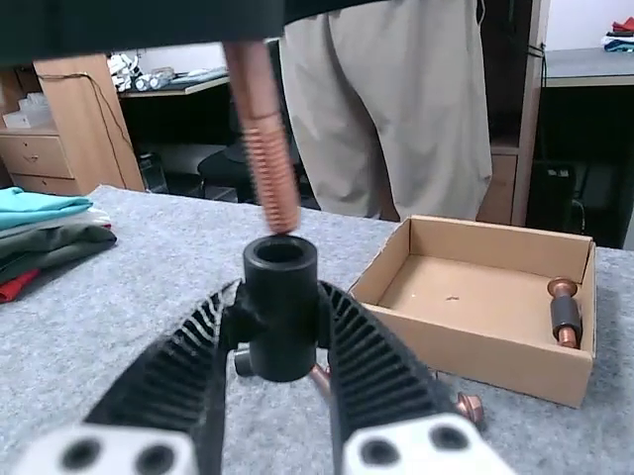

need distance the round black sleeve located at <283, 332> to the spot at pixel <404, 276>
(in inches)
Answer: roughly 12.0 in
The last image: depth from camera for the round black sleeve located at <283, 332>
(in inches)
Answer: roughly 4.7 in
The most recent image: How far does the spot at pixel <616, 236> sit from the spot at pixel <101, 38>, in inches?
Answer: roughly 67.9 in
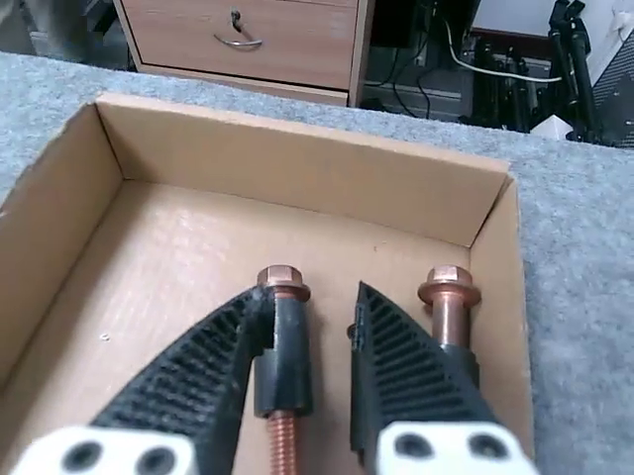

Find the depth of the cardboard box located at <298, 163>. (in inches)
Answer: roughly 6.6 in
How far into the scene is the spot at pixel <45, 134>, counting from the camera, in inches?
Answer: roughly 8.3 in
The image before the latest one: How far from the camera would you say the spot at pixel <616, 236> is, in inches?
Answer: roughly 57.9 in
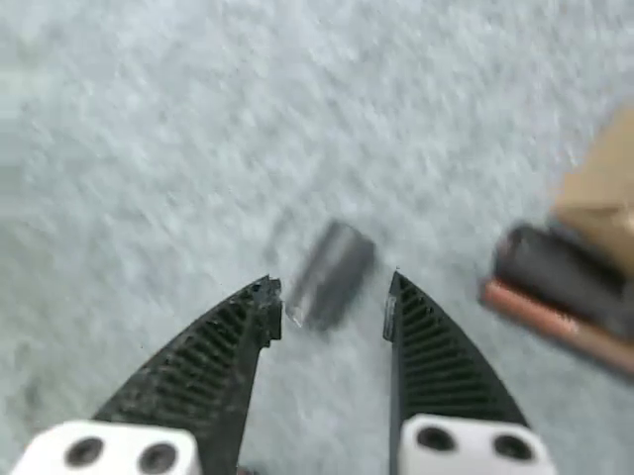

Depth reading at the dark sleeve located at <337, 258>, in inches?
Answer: roughly 5.7 in
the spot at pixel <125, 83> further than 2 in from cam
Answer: yep
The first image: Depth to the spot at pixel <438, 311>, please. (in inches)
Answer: roughly 14.1 in
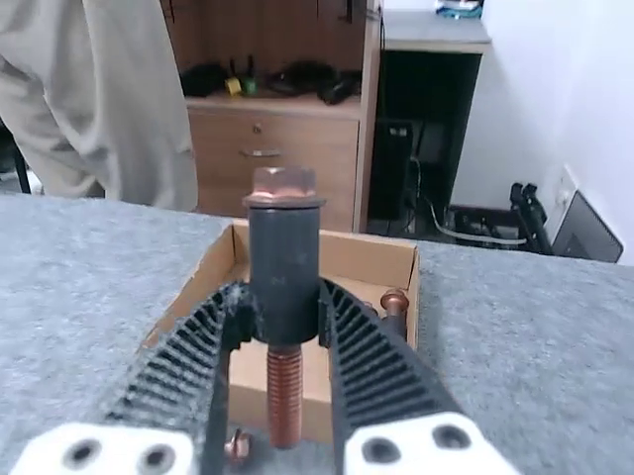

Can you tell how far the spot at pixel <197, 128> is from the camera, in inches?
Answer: roughly 45.6 in
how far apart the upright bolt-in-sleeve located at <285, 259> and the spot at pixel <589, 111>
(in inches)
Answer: roughly 54.7 in
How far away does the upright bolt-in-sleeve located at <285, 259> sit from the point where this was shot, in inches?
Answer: roughly 4.7 in
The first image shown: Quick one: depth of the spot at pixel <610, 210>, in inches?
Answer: roughly 58.7 in
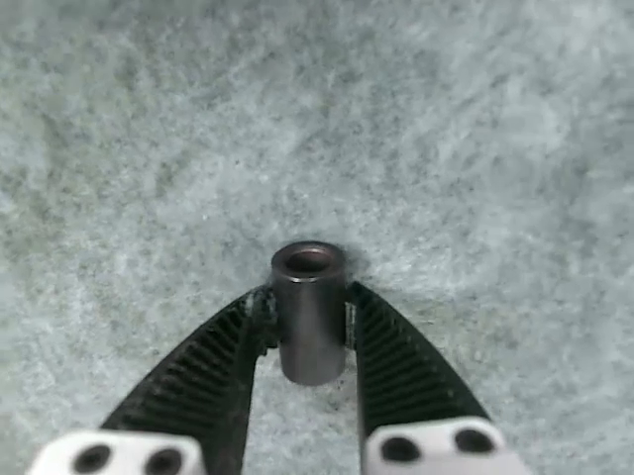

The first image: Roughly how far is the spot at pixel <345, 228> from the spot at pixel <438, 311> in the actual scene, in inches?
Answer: roughly 6.9 in
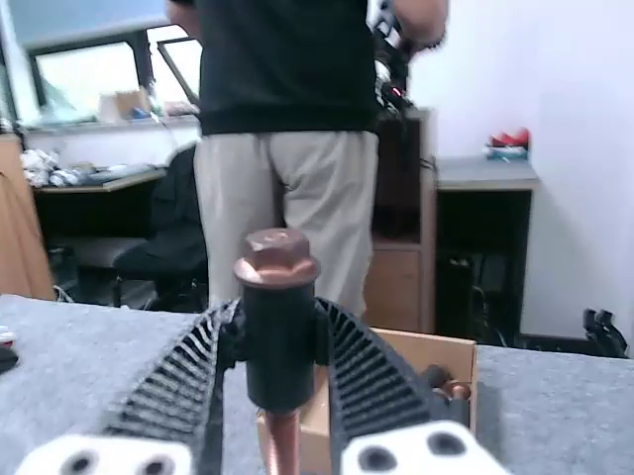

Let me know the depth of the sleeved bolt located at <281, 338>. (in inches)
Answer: roughly 4.3 in
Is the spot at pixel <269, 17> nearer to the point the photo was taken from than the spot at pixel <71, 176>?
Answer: yep
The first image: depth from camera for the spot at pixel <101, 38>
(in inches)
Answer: roughly 3.7 in
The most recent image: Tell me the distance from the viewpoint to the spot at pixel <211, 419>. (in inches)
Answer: roughly 3.4 in
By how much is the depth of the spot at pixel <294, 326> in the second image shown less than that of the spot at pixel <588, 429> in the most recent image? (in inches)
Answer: 8.0 in
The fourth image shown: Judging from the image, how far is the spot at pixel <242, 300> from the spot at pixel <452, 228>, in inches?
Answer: roughly 60.1 in
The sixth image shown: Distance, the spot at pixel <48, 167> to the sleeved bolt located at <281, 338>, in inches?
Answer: roughly 72.5 in
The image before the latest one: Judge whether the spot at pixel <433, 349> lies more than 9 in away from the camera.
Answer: nope
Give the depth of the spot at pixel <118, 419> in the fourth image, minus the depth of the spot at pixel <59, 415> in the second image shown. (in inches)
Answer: -2.6 in
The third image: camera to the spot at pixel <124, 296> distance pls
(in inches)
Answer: roughly 6.2 in
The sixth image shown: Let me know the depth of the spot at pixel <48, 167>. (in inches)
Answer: roughly 65.4 in
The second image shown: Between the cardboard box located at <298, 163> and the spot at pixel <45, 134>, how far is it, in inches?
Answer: roughly 5.1 in
